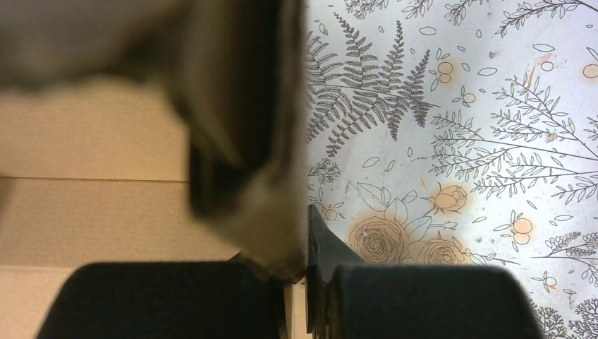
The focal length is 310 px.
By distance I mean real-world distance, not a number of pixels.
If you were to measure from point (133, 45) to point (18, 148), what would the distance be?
0.342 ft

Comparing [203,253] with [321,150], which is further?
[321,150]

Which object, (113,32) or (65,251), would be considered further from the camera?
(65,251)

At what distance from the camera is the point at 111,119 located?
178 mm

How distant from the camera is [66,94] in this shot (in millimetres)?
174

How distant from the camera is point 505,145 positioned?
18.7cm

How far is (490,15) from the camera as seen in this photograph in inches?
7.35

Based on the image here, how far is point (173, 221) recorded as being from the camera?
0.196 m

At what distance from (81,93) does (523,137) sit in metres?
0.264

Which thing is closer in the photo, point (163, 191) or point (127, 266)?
point (127, 266)

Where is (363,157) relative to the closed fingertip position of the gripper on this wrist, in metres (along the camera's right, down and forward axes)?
(0.043, -0.029, 0.061)

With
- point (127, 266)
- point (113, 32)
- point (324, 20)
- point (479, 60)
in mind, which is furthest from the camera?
point (324, 20)

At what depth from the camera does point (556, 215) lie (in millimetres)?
182

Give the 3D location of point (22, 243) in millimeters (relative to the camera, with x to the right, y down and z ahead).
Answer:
(-183, 46, 198)

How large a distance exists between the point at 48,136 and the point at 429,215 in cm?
24.6

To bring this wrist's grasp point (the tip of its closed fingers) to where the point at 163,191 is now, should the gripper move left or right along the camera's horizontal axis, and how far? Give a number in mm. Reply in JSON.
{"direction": "left", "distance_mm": 90}

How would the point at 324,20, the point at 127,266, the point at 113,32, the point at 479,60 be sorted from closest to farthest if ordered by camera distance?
the point at 127,266 < the point at 113,32 < the point at 479,60 < the point at 324,20

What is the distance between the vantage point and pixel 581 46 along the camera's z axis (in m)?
0.175

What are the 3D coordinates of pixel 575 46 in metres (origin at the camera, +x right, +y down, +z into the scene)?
(0.159, -0.073, 0.176)

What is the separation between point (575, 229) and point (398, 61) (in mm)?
148

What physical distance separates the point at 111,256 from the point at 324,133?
0.163 metres

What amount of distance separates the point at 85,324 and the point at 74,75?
19.1 centimetres

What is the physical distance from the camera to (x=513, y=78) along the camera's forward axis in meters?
0.185

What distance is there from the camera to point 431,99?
19.7cm

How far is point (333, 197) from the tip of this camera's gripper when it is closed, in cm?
7.1

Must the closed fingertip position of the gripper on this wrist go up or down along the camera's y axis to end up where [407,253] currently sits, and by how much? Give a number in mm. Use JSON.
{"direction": "down", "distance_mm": 36}

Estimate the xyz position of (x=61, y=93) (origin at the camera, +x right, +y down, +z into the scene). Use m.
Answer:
(-0.138, -0.046, 0.174)
